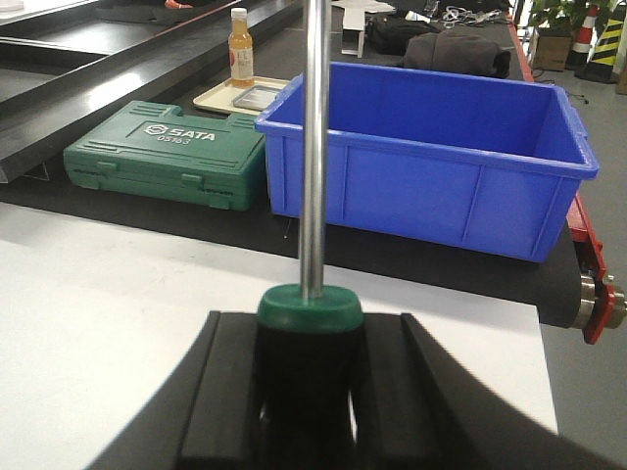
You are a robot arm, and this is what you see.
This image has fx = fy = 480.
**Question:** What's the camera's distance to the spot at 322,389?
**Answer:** About 4.0in.

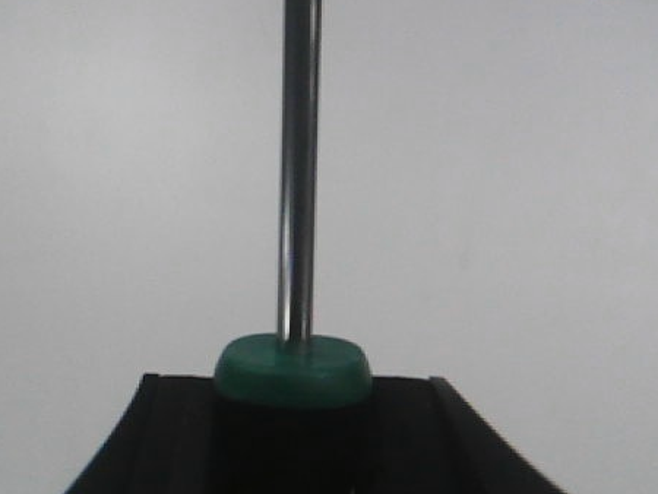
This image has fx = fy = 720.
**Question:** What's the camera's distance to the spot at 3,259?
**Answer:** About 15.7in.

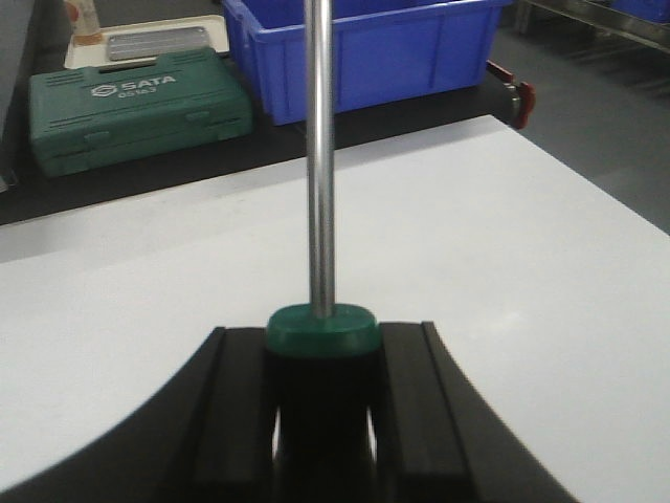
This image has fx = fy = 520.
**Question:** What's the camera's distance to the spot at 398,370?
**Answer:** About 3.5in.

